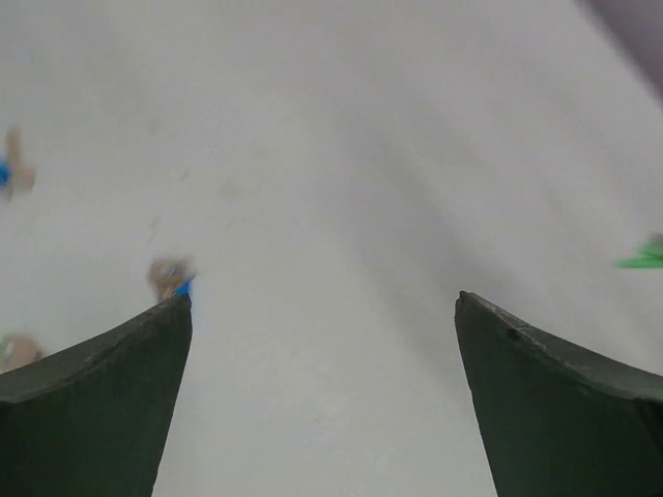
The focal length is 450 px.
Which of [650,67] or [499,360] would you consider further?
[650,67]

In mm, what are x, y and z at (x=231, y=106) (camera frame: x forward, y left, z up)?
(390, 88, 125)

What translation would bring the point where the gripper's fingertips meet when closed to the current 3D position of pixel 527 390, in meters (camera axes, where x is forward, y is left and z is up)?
(-0.052, -0.046, -0.012)

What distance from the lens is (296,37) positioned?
43.6cm

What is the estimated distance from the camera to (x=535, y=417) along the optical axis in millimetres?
94

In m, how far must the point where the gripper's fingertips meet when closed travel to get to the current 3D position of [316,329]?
0.202

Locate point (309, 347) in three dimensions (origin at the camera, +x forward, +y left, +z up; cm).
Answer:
(34.0, 1.7, -7.5)

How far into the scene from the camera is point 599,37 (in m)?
0.577

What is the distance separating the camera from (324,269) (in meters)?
0.364

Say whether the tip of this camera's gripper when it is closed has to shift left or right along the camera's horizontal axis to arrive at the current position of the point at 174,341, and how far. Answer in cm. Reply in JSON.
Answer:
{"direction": "left", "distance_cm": 4.4}

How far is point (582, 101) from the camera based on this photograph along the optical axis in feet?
1.723

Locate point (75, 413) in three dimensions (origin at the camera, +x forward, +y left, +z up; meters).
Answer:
(0.080, 0.047, -0.030)

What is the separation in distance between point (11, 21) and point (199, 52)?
0.147 m

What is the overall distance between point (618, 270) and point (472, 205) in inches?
6.81

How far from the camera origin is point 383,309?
0.368 metres

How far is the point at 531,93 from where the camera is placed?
505 mm

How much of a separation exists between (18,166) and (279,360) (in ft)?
0.786

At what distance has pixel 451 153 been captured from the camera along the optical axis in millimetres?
442

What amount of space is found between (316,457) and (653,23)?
2.245 ft

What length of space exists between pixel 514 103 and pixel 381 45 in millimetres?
161

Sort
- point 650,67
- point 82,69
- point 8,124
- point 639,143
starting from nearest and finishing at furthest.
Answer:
point 8,124 → point 82,69 → point 639,143 → point 650,67

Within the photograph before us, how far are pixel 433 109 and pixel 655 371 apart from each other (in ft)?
1.098

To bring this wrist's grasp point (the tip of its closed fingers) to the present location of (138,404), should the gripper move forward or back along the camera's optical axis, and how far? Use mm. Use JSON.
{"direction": "back", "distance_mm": 43}

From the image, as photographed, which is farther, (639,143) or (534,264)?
(639,143)

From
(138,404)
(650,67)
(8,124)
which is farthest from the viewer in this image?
(650,67)

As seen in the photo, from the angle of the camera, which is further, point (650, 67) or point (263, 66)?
point (650, 67)

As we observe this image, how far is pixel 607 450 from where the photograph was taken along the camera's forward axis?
6.9 cm
